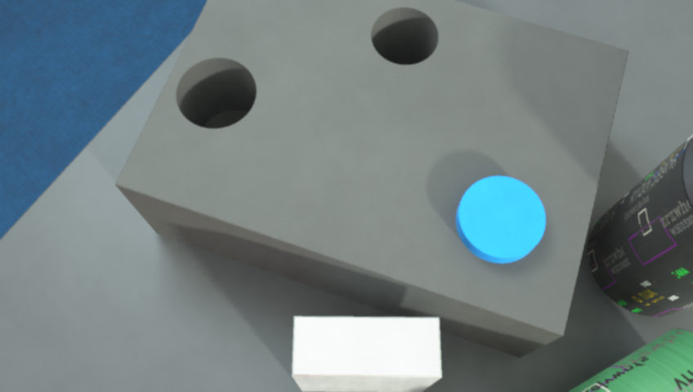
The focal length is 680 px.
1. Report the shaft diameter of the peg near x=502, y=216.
3.9 centimeters.
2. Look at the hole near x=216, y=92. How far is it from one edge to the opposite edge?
3.9 centimeters.
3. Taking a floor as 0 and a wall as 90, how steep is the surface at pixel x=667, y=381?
36°.
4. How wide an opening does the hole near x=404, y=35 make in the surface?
3.4 centimeters.
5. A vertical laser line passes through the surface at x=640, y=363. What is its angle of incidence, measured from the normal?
64°.
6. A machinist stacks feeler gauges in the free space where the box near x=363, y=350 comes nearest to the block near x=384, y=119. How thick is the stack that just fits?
1.0 centimeters.
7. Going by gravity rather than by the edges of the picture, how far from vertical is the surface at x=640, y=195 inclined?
0°.
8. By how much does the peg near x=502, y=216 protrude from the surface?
0.9 centimeters.
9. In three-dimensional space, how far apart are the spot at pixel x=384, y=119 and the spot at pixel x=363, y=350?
11.1 centimeters.
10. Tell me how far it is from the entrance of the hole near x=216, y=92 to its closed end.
5.6 centimeters.
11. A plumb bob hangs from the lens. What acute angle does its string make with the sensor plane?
70°.
